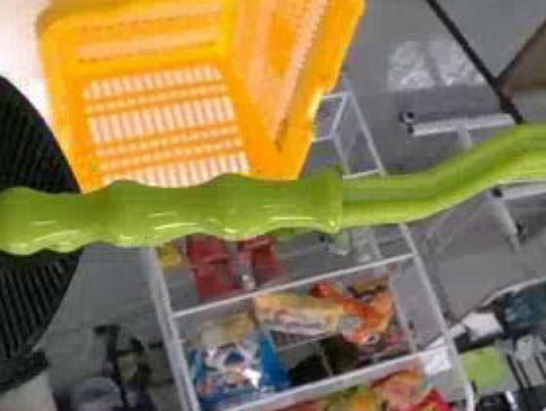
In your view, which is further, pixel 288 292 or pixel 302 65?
pixel 288 292

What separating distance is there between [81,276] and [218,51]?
2.428 metres

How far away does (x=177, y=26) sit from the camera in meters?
0.893

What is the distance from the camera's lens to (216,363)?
6.692 ft

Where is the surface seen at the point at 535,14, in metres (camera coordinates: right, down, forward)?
(0.847, -0.616, 2.456)

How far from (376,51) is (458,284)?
245.5 cm

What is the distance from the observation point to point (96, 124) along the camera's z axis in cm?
89.7

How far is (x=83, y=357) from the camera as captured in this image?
4.018 meters

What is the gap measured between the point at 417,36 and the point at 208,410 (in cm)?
127.6

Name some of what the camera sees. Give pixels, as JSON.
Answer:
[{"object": "green handle", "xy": [222, 212]}]

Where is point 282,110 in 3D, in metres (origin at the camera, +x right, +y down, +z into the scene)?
(0.011, -0.101, 0.827)

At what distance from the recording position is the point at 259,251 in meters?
2.182

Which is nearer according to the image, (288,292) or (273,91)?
(273,91)

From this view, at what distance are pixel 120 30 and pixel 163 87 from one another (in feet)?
0.285

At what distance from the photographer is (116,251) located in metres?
3.110

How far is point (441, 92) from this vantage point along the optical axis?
2.733 meters

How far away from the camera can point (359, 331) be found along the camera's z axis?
2.161 meters

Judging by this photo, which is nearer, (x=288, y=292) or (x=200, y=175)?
(x=200, y=175)
